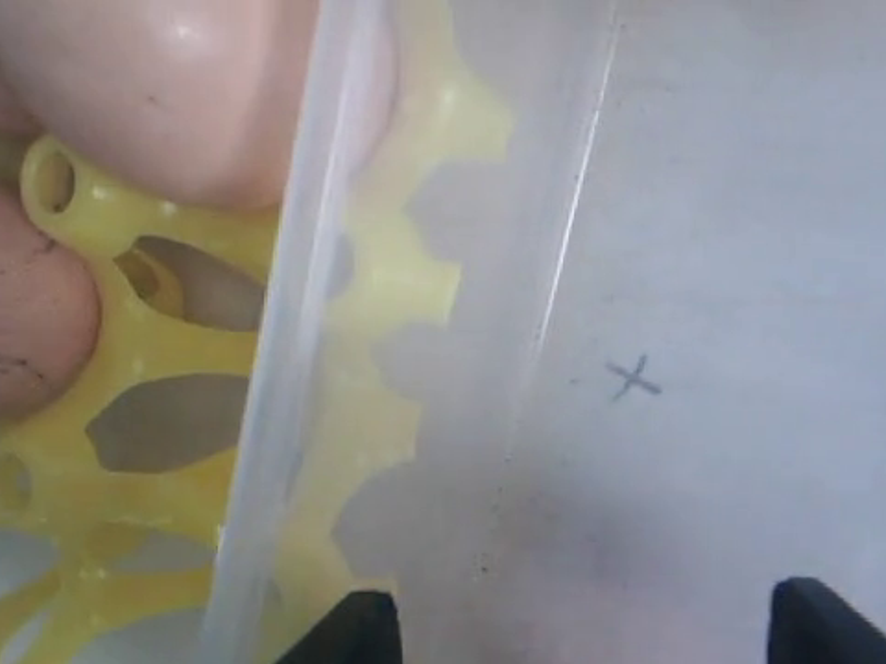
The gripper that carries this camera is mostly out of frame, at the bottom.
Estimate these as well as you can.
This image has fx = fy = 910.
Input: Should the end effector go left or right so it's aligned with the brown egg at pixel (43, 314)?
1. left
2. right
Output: 1
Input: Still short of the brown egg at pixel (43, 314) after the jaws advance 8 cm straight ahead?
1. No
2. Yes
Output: 1
